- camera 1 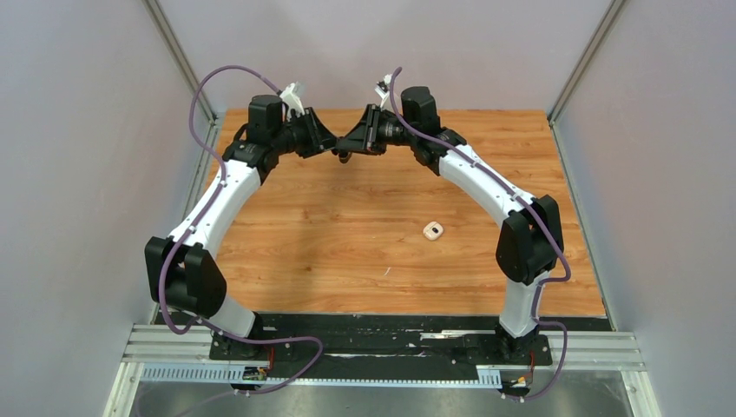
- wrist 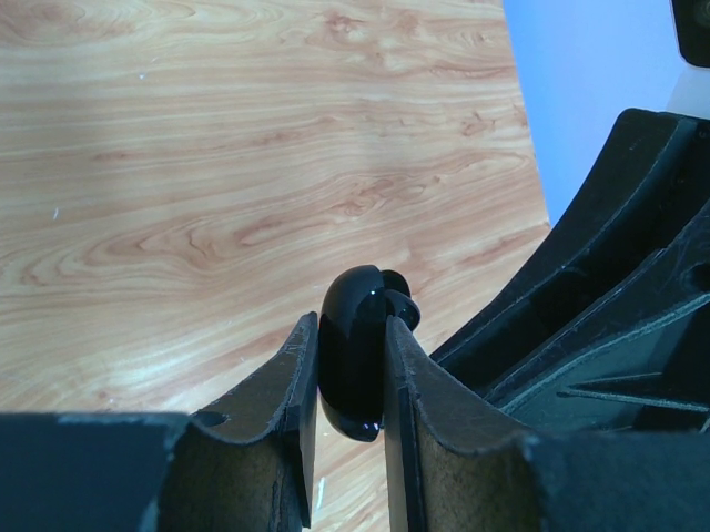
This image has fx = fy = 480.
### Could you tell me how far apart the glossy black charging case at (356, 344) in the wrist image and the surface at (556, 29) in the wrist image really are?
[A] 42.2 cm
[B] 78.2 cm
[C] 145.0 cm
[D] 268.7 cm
[B] 78.2 cm

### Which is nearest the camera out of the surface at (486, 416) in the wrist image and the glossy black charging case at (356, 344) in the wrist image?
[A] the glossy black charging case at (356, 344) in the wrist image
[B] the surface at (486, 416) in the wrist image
[B] the surface at (486, 416) in the wrist image

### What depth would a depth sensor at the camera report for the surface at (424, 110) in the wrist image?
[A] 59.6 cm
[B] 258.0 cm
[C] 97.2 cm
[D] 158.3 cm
[A] 59.6 cm

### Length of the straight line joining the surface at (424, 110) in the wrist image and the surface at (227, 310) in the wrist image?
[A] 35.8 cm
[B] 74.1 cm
[A] 35.8 cm

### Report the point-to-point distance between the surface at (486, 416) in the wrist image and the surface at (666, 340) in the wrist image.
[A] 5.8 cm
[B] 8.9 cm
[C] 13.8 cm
[B] 8.9 cm

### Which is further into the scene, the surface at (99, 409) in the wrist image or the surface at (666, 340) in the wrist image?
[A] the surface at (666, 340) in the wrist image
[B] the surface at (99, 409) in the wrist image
[B] the surface at (99, 409) in the wrist image

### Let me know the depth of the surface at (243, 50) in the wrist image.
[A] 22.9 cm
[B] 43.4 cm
[B] 43.4 cm

